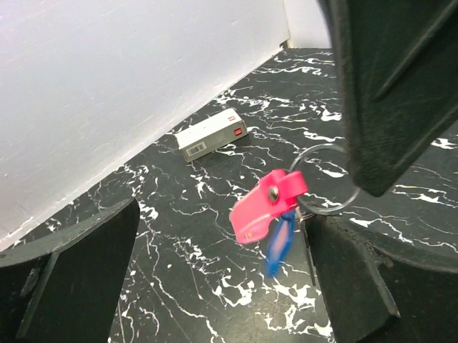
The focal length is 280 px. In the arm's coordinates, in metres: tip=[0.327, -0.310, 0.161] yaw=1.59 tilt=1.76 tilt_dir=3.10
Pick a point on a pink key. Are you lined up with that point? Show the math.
Pink key: pixel (268, 208)
Going straight down, the gripper lands at: (278, 327)
Gap right in the picture ≈ 0.026 m (measured parallel to the ground, though from here the point appears left of the landing spot)
Gap up in the picture ≈ -0.010 m (measured parallel to the ground, though from here the point appears above the landing spot)
Picture right, in the arm's axes = (cos(yaw), sin(yaw)) = (cos(1.59), sin(1.59)) = (-0.019, 1.000)
Picture up, in the arm's axes = (-sin(yaw), cos(yaw)) = (-1.000, -0.019)
Move = gap right · picture right + gap up · picture up = 0.026 · (-0.019, 1.000) + (-0.010) · (-1.000, -0.019) = (0.010, 0.026) m
Goal = tip + move = (0.327, -0.310) + (0.010, 0.026) = (0.337, -0.284) m
Length of the move = √(0.010² + 0.026²) = 0.028 m
Lined up (within 0.02 m)? 0.028 ≥ 0.02, so no
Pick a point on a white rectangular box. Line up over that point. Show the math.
White rectangular box: pixel (212, 136)
Going straight down, the gripper lands at: (278, 327)
Gap right in the picture ≈ -0.061 m
Gap up in the picture ≈ 0.294 m
Picture right, in the arm's axes = (cos(yaw), sin(yaw)) = (cos(1.59), sin(1.59)) = (-0.019, 1.000)
Picture up, in the arm's axes = (-sin(yaw), cos(yaw)) = (-1.000, -0.019)
Move = gap right · picture right + gap up · picture up = -0.061 · (-0.019, 1.000) + 0.294 · (-1.000, -0.019) = (-0.293, -0.067) m
Goal = tip + move = (0.327, -0.310) + (-0.293, -0.067) = (0.034, -0.377) m
Length of the move = √((-0.293)² + (-0.067)²) = 0.301 m
Lined up to begin with (within 0.02 m)? 0.301 ≥ 0.02, so no
